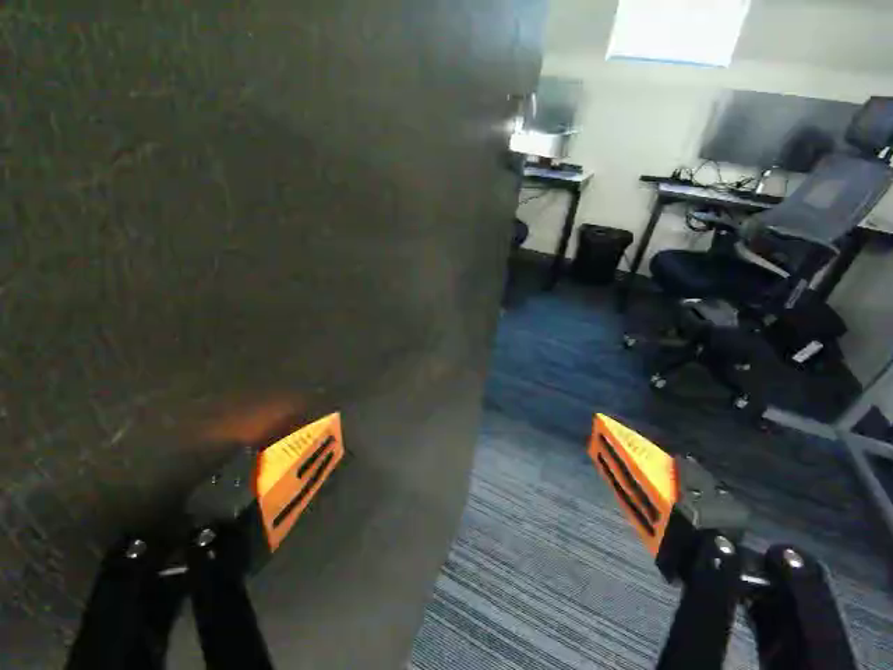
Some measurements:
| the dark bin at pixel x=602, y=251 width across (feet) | 1 |
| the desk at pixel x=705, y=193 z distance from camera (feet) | 7 |
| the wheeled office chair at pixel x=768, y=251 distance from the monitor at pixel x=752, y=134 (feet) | 3 |
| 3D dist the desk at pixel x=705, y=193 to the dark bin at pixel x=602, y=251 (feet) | 2 |
